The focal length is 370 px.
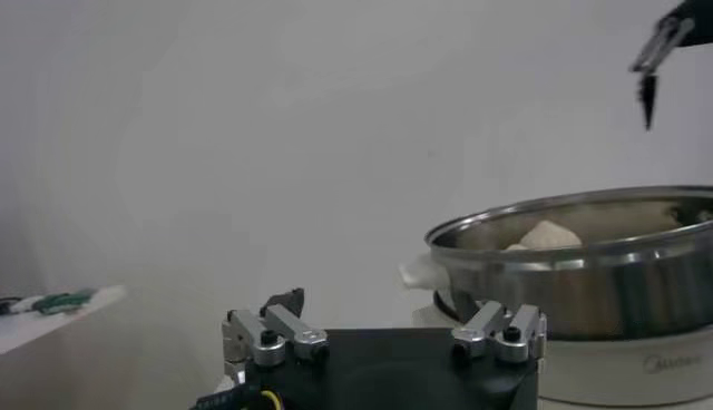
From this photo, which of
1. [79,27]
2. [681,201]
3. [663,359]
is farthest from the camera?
[79,27]

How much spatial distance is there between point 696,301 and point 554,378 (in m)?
0.113

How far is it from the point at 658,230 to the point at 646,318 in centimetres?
23.3

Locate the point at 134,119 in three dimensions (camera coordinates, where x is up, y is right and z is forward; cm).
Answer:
(16.8, -42.9, 69.0)

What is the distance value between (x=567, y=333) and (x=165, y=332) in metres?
0.719

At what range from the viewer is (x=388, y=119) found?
0.690m

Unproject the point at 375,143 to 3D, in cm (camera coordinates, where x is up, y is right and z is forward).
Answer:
(12.3, 3.0, 69.3)

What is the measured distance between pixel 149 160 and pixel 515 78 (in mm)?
711

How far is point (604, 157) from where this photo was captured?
0.696 metres

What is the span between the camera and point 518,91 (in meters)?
0.686

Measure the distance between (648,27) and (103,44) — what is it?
1020mm

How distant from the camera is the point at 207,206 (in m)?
0.702

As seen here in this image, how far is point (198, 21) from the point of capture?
0.676 m

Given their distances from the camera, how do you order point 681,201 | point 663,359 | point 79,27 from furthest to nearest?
1. point 79,27
2. point 681,201
3. point 663,359

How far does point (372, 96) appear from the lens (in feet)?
2.253

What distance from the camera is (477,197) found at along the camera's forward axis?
2.304 feet

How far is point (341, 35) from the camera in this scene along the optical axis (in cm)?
67.9

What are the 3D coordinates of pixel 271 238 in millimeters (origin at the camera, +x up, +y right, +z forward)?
(-59, -171, 707)

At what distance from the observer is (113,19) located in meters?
0.676

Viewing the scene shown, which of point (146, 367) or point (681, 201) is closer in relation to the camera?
point (681, 201)

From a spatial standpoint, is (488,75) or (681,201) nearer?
(681,201)

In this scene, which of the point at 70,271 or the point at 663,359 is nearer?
the point at 663,359

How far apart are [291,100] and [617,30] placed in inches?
24.54
